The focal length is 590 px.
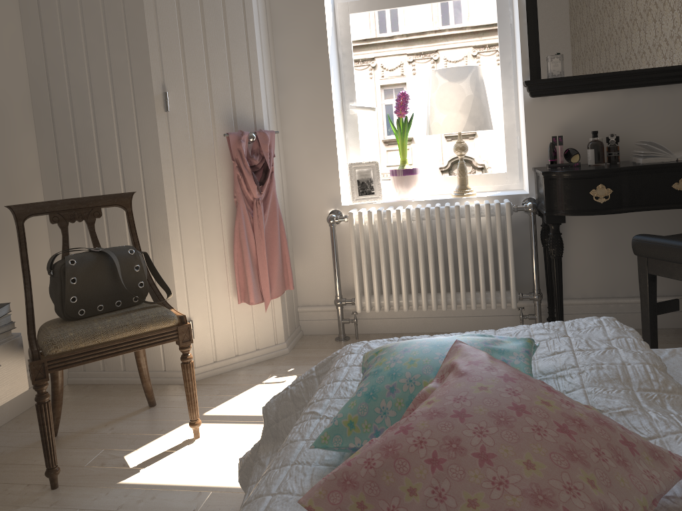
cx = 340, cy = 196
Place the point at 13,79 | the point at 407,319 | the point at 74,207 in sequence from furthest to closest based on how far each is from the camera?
the point at 407,319, the point at 13,79, the point at 74,207

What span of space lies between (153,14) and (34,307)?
1.40 m

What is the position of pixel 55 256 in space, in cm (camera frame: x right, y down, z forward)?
(-100, 21, 205)

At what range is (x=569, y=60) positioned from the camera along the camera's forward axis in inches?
111

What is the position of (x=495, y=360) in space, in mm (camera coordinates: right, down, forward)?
(226, 242, 863)

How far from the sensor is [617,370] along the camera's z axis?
1.09 meters

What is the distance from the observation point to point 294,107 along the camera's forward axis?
10.2 feet

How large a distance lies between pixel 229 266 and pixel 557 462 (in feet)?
7.36

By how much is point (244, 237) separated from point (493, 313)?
132 centimetres

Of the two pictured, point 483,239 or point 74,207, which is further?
point 483,239

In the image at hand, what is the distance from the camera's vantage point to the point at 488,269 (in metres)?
2.91

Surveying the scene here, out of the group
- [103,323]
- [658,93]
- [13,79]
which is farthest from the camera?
[658,93]

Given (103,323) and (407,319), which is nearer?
(103,323)

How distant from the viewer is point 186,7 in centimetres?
263

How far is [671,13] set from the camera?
270cm

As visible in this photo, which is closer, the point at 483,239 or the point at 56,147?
the point at 56,147

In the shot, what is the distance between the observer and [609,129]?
2808 mm

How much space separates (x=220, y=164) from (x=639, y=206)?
1.84 metres

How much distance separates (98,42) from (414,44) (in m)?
1.59

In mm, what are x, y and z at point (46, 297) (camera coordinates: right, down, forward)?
(-1347, 461, 2687)

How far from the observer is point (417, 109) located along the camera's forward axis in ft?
10.6

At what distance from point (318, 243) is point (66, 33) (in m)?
1.57

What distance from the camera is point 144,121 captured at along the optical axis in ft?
8.45
